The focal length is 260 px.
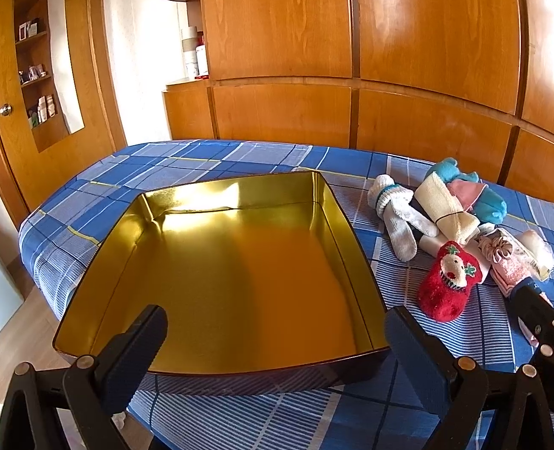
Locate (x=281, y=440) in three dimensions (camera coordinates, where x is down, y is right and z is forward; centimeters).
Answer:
(15.0, 0.3, 13.7)

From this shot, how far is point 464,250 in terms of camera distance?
24.5 cm

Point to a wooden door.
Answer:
[1, 103]

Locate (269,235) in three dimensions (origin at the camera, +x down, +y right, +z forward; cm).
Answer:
(1.3, -1.0, 32.8)

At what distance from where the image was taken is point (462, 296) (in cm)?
20.1

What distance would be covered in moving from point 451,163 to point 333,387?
0.349 m

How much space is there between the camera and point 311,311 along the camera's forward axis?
0.234m

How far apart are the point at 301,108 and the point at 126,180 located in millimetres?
436

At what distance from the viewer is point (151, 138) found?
1.545 metres

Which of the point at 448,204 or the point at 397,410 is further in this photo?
the point at 448,204

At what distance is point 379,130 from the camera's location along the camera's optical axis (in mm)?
515

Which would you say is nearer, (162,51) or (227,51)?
(227,51)

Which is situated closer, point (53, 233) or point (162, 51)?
point (53, 233)

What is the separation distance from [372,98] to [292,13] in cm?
25.8

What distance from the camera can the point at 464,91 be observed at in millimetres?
376

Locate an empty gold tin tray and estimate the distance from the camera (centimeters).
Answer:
(346, 226), 25.5 centimeters

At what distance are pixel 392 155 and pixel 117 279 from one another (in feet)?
1.741

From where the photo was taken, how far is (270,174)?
1.175ft

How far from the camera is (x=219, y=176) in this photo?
0.478m
